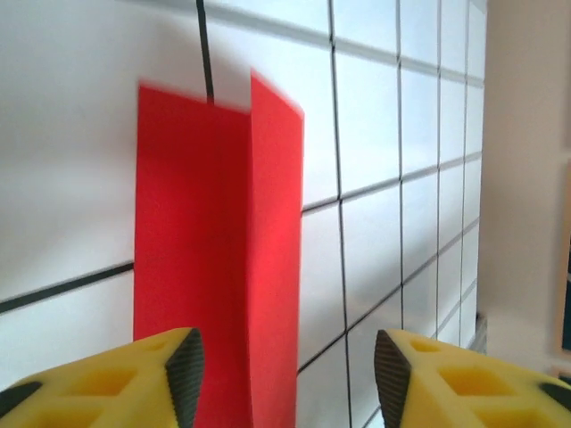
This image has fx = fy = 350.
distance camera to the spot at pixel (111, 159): 12.7 centimeters
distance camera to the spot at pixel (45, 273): 11.4 centimeters
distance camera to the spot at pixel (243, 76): 17.0 centimeters
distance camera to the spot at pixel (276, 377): 20.1 centimeters
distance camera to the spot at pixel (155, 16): 13.5 centimeters
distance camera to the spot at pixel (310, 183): 21.7 centimeters
